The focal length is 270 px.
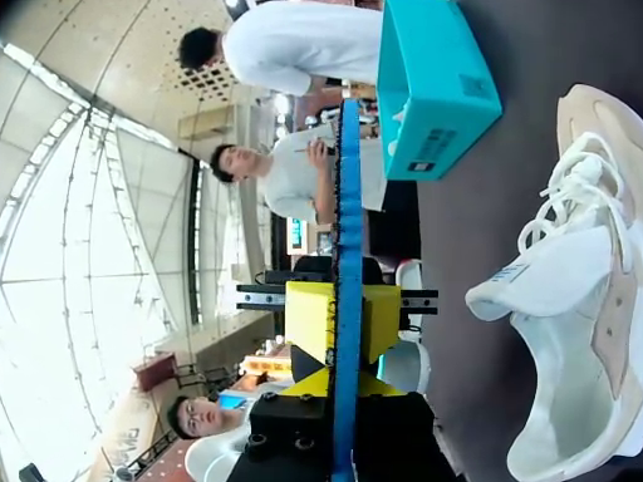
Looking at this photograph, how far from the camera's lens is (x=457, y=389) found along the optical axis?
0.456 meters

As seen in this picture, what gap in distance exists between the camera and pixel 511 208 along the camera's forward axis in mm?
296

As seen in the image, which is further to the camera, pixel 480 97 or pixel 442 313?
pixel 442 313

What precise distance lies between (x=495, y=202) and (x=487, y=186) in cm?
3.6

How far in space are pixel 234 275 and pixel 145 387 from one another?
384.8 centimetres

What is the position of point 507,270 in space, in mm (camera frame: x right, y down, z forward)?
(84, 11, 97)

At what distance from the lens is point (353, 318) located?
0.072m

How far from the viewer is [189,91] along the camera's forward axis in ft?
17.363

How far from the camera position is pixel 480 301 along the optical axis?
0.106 meters

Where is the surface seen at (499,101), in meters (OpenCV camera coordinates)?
(0.247, -0.214, 0.279)

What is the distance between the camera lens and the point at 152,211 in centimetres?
507.2

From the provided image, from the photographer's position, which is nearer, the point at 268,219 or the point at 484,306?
the point at 484,306

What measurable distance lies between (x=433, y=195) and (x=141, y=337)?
5.912m

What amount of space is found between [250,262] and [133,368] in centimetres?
426.7

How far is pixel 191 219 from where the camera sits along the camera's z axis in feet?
20.459

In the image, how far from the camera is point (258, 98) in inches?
247.06

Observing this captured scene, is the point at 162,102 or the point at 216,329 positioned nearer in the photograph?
the point at 162,102
